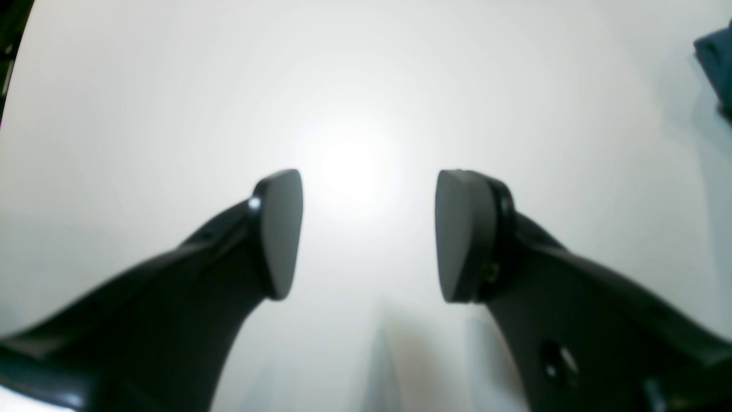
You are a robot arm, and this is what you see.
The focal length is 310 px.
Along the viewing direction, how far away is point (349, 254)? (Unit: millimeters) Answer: 204mm
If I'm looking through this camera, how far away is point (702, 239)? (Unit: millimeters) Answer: 159mm
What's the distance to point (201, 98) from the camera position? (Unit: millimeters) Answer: 278mm
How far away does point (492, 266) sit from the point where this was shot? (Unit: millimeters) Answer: 80mm
